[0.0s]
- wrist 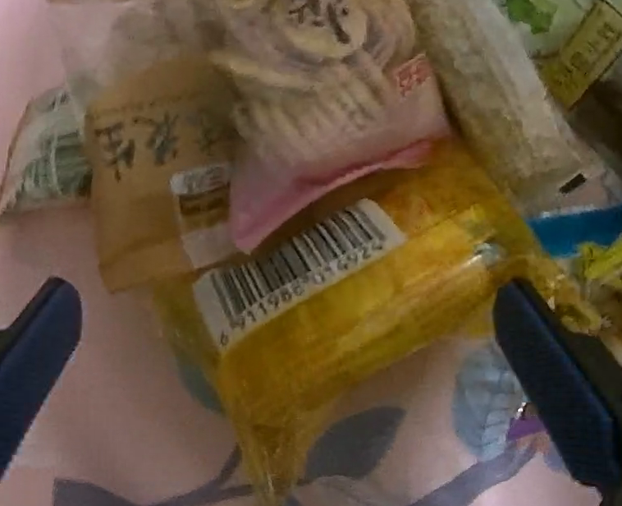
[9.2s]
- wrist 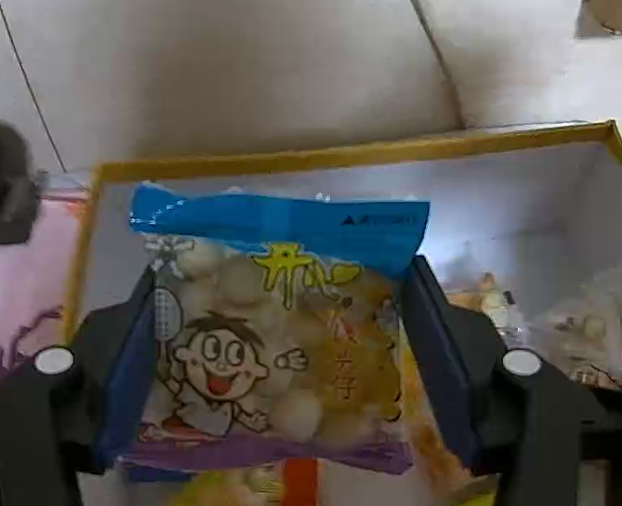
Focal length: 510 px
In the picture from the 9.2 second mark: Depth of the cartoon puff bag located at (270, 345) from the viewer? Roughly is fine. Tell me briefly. 4 in or so.
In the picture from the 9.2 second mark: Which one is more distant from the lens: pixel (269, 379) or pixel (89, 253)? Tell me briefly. The farther one is pixel (89, 253).
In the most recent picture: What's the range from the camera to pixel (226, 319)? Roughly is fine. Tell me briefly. It's 4 in away.
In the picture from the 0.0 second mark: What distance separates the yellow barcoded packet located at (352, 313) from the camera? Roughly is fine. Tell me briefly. The camera is 4 in from the yellow barcoded packet located at (352, 313).
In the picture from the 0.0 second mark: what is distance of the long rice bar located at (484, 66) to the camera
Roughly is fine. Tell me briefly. Looks like 5 in.
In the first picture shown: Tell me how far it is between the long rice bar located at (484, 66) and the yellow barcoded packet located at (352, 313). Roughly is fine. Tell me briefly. About 3 in, straight-line.
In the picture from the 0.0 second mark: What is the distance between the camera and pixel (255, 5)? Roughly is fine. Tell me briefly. It's roughly 4 in from the lens.
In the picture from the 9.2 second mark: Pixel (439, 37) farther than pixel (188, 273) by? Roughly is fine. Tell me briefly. Depth difference is 10 in.
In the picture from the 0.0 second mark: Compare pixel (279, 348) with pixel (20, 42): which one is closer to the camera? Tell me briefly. That would be pixel (279, 348).
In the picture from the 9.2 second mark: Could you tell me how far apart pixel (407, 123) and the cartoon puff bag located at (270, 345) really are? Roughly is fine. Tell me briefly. I'd say 14 in.
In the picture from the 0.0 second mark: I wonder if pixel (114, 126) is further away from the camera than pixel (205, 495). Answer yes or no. No.
